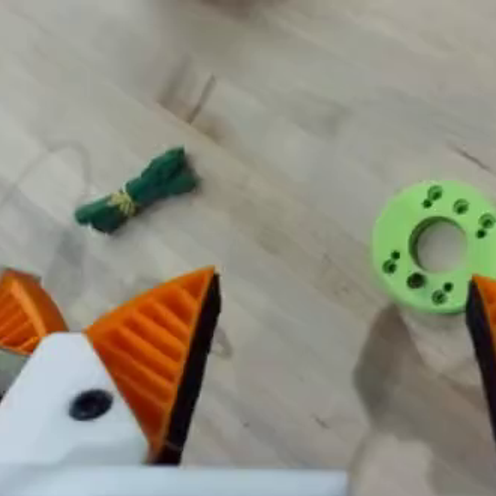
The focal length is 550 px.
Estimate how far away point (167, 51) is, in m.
0.466
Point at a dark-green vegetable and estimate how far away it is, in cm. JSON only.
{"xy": [139, 190], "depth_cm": 43.2}
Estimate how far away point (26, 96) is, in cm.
51.0
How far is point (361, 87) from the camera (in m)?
0.406
